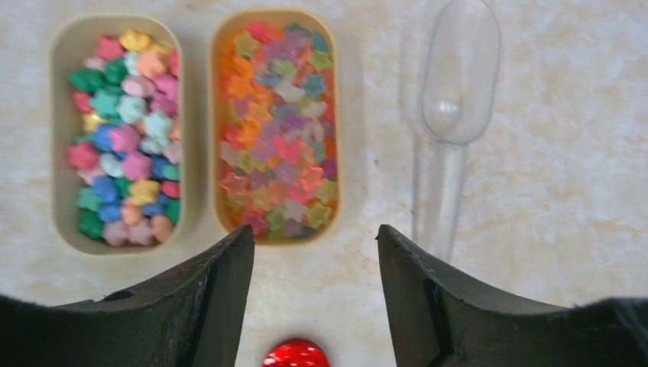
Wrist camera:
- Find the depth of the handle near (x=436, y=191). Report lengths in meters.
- 0.308 meters
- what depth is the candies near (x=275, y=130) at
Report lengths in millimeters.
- 272 millimeters
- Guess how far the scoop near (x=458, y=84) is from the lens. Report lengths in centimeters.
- 31.2 centimeters
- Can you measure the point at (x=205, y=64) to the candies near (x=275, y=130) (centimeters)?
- 10.0 centimeters
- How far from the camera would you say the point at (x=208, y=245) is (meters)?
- 0.296 meters
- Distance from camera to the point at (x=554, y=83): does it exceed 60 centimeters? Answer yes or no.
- no
